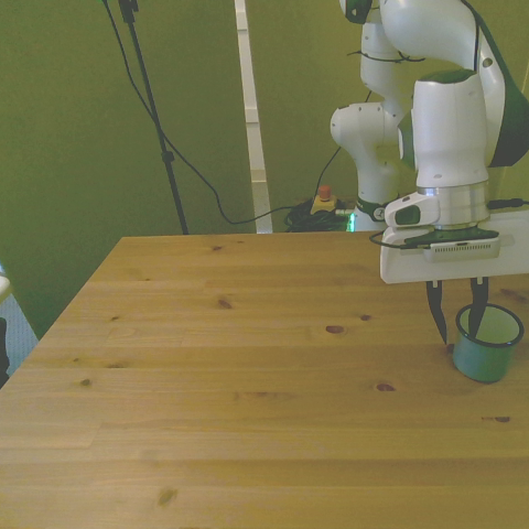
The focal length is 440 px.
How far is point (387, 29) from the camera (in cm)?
68.8
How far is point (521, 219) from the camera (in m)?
0.536
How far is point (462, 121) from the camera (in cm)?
48.9
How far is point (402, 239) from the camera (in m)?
0.566
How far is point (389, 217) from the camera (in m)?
0.546
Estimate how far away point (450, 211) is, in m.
0.520
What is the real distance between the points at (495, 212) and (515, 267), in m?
0.075
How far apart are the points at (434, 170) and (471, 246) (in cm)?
11.3
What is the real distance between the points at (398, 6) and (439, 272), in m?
0.407
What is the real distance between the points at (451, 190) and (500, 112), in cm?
14.6
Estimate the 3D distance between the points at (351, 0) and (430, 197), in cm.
47.4
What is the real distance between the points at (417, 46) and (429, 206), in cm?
31.0
